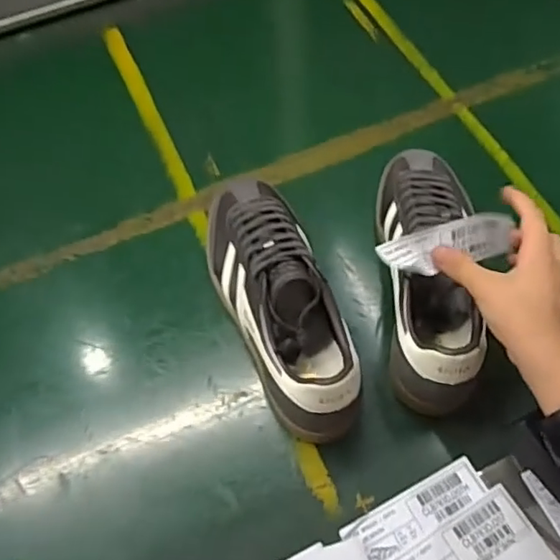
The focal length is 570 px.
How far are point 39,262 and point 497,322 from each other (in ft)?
1.540

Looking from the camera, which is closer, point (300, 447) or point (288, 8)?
point (300, 447)

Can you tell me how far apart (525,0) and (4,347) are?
961 mm

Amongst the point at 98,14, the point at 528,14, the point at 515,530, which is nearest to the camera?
the point at 515,530

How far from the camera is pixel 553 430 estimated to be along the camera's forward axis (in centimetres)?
38.6

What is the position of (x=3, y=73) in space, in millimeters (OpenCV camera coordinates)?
(-372, -278, 770)

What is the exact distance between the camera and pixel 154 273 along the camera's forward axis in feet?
1.959

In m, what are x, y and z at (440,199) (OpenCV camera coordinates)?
(0.153, -0.076, 0.544)

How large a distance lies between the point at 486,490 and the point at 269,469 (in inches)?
7.00

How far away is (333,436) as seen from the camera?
50.4 centimetres

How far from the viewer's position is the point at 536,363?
16.02 inches

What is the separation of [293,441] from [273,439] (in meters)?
0.018

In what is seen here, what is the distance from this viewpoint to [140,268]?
1.973 ft

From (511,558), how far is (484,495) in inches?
1.82

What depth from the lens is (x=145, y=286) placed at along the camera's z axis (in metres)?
0.590

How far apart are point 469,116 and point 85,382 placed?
1.732 feet

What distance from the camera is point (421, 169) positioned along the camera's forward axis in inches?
23.22

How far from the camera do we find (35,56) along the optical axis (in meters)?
0.779

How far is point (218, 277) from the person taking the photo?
1.839 feet

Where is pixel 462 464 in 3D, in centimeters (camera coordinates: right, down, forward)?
(14.8, 15.0, 46.4)

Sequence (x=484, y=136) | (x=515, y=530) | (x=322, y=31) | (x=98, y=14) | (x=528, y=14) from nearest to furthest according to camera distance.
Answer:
(x=515, y=530) < (x=484, y=136) < (x=98, y=14) < (x=528, y=14) < (x=322, y=31)

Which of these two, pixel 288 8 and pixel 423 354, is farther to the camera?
pixel 288 8

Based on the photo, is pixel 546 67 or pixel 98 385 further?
pixel 546 67
